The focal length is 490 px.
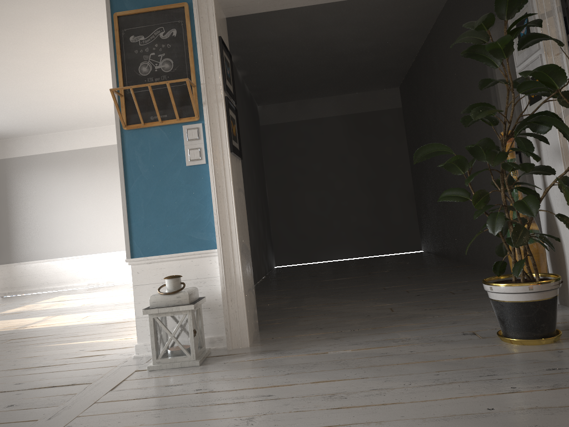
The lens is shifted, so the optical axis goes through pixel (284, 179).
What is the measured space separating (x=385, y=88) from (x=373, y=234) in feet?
8.77

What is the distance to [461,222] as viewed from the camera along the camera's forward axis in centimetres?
601

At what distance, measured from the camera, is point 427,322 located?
3.04 m

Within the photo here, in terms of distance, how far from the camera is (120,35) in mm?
3177

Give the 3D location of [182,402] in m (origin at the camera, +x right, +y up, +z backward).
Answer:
(-0.43, -0.93, -2.06)

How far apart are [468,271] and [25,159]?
828 cm

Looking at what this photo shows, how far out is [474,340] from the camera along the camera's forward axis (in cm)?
250

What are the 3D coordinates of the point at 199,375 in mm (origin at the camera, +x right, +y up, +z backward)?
(-422, -969, -2435)

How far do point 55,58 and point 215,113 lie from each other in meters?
3.82

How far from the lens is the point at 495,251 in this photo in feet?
8.78

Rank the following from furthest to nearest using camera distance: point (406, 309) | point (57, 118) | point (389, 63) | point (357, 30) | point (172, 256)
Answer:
point (57, 118) > point (389, 63) > point (357, 30) > point (406, 309) > point (172, 256)

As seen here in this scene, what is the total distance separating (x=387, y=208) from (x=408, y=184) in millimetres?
583

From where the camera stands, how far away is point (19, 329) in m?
4.74

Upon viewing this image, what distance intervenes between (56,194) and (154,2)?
7273 mm

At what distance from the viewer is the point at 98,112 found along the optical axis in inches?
332

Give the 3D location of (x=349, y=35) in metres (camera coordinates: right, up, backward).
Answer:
(0.83, 1.83, -6.25)

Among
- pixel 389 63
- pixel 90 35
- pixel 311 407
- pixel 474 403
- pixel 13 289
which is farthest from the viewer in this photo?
pixel 13 289

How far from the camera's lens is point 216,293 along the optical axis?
118 inches

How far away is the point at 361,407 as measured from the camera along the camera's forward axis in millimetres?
1781

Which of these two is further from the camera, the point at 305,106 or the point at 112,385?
the point at 305,106

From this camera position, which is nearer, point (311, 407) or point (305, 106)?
point (311, 407)

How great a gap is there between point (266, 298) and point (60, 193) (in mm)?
6119

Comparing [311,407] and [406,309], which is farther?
[406,309]
